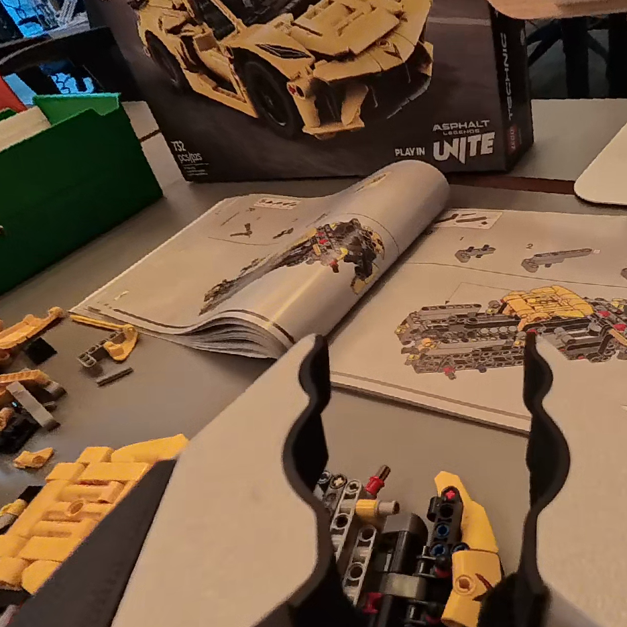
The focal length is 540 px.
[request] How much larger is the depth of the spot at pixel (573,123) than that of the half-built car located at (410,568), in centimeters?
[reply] ~29.9 cm
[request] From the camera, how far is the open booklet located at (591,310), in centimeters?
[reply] ~27.6 cm
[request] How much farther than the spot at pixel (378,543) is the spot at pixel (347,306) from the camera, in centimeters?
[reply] ~14.5 cm
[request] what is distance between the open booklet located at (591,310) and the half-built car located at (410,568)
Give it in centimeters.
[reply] ~18.0 cm
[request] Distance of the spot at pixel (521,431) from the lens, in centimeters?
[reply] ~23.1 cm
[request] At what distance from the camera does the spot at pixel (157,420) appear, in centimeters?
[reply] ~34.5 cm
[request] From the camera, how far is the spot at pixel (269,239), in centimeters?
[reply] ~48.9 cm
